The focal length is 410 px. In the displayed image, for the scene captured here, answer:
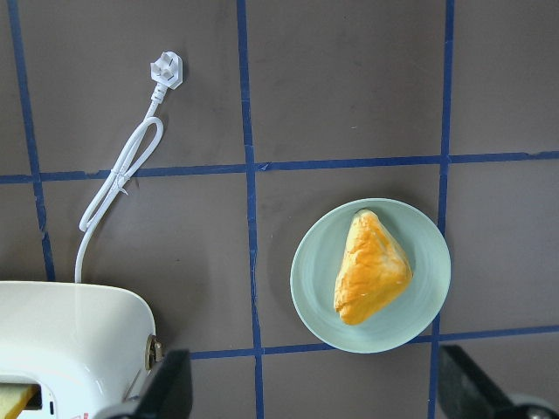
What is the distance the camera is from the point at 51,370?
0.335 m

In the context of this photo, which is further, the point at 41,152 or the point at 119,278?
the point at 119,278

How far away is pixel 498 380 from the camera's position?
1.799 ft

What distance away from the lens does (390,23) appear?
17.59 inches

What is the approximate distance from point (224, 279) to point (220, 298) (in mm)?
24

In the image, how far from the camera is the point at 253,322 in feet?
1.660

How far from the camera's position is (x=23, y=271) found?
47.3 cm

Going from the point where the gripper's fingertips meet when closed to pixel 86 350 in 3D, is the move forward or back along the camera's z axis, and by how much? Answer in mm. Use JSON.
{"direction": "forward", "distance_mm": 195}

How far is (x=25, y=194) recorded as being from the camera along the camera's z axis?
0.456 metres

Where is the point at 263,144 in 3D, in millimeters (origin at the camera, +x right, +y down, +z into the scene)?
(-21, -74, 463)

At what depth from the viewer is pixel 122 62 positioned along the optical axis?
43.5 cm

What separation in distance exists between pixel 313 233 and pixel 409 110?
18.0 cm

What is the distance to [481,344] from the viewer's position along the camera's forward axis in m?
0.535

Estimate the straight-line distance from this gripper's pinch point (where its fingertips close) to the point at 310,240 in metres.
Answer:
0.311

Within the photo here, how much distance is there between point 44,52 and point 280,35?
0.252m

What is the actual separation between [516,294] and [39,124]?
609 millimetres

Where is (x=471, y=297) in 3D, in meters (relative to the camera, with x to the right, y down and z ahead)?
(0.243, 0.113, 0.520)

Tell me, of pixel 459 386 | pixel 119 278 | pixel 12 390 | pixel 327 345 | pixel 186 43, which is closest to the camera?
pixel 459 386

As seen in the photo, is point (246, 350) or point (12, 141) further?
point (246, 350)

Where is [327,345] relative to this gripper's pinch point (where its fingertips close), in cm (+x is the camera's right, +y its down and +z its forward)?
(4.7, 11.6, 35.8)

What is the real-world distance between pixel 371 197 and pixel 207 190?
0.636 ft

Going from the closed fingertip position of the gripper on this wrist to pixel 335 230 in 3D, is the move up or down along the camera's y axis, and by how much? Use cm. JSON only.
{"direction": "up", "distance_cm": 3.4}

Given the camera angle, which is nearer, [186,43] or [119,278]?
[186,43]

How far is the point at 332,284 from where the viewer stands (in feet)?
1.618

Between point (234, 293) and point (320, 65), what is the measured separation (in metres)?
0.286

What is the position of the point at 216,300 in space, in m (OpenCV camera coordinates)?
(-0.080, 0.112, 0.497)

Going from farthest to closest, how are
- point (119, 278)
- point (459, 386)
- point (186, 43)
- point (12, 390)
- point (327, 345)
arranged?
point (327, 345)
point (119, 278)
point (186, 43)
point (12, 390)
point (459, 386)
